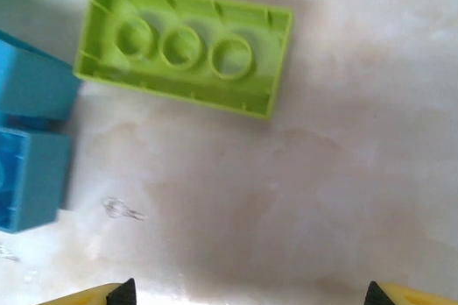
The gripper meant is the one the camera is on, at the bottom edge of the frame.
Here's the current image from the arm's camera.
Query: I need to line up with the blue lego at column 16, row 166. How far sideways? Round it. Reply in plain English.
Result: For the fingers to line up with the blue lego at column 16, row 166, the hand should shift 8 cm left.
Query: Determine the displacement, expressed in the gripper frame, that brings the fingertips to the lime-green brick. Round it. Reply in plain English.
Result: In gripper coordinates, the offset from the fingertips to the lime-green brick is 2 cm left, 6 cm up and 5 cm forward.
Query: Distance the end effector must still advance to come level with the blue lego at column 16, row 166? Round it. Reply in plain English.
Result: In the pointing direction, the distance still to close between the jaws and the blue lego at column 16, row 166 is 3 cm.
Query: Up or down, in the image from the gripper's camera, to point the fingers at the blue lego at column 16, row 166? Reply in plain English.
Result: As shown by the wrist cam, the gripper reaches the blue lego at column 16, row 166 in aim by moving up.
